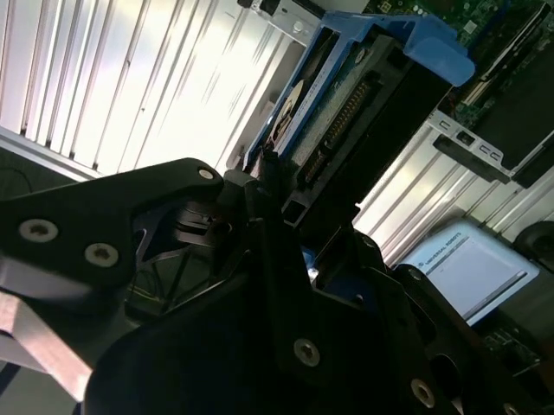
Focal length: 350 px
Can you tell how far the spot at <185, 191> is from the camera in millimetres?
Answer:
98 millimetres
The spot at <57, 212> — depth in millimetres?
Answer:
72 millimetres
The spot at <286, 197> is how far from the camera in millimetres?
Answer:
127 millimetres
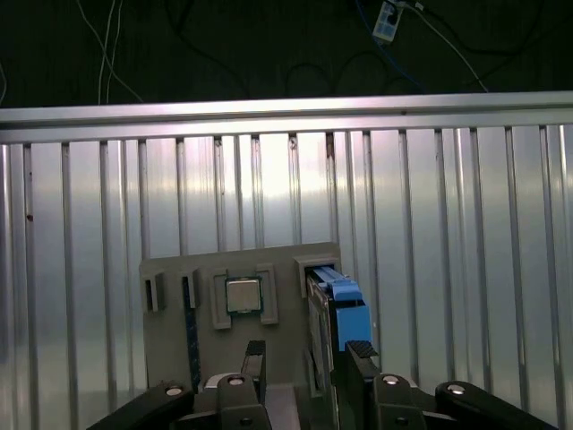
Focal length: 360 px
Can you tell how far the spot at <341, 163> is from the camera in millimetres?
Answer:
382 millimetres
The spot at <295, 127> — depth in millimetres?
Answer:
380 millimetres
The spot at <15, 44> is how far from the camera in millimetres?
Answer:
1207 millimetres
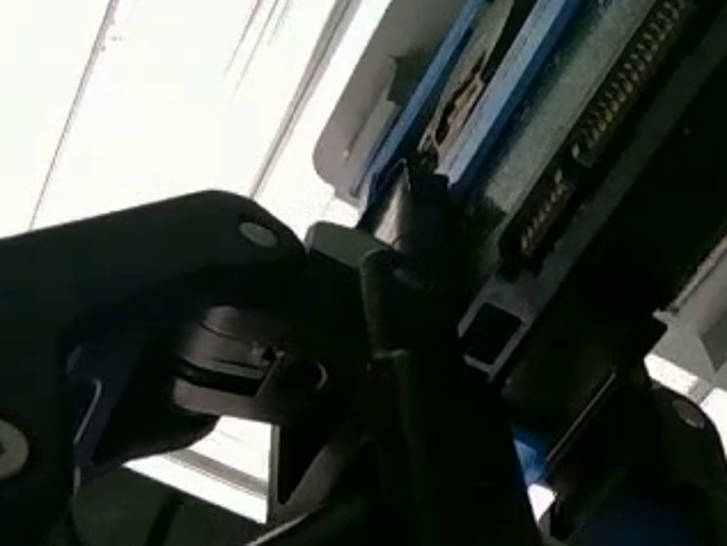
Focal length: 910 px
Can you tell how far the spot at <361, 24> is from the camera in millimetres?
Answer:
286 millimetres
The spot at <152, 287> — depth in millimetres?
Answer:
95 millimetres
The spot at <244, 242> is how far from the camera in millimetres?
Answer:
107 millimetres
